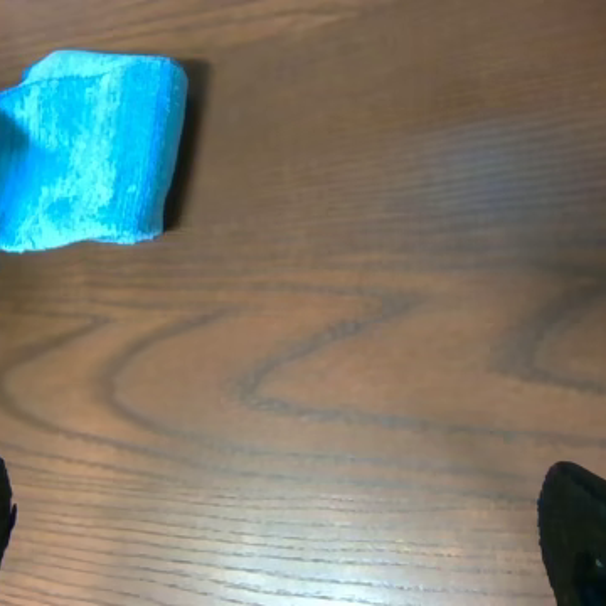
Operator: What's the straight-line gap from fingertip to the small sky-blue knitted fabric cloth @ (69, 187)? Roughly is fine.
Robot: 29 cm
